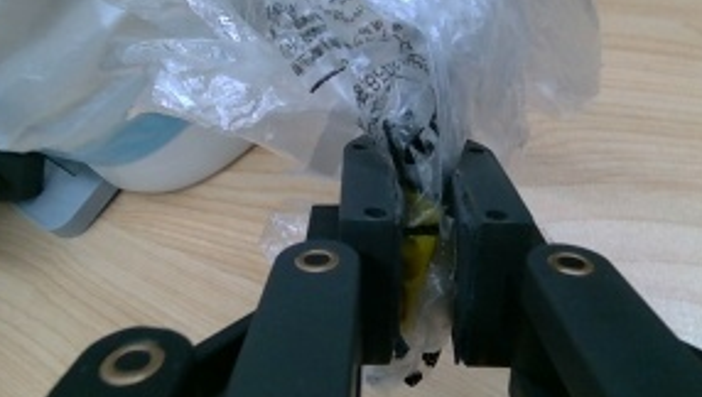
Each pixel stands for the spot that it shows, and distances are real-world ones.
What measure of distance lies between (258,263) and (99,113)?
0.082 metres

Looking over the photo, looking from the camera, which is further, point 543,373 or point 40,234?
point 40,234

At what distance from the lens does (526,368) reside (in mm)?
76

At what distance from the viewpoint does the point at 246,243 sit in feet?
0.738

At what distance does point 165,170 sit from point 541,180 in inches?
6.16

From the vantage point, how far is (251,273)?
8.55 inches

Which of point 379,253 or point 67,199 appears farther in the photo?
point 67,199

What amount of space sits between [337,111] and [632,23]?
0.201m

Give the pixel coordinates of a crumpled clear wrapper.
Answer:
(364, 13)

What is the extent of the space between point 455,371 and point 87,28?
158mm

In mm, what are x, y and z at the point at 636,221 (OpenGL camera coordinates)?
(102, -8, -188)

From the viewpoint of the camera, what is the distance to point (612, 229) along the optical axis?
189 mm

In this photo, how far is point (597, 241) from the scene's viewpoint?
7.38 inches

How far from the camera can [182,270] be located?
0.226m

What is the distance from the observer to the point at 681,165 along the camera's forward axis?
0.195 m

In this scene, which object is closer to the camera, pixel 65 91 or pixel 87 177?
pixel 65 91

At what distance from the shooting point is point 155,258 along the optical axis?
23.3cm

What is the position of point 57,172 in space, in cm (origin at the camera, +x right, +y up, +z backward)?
(-14.0, 1.3, -26.0)
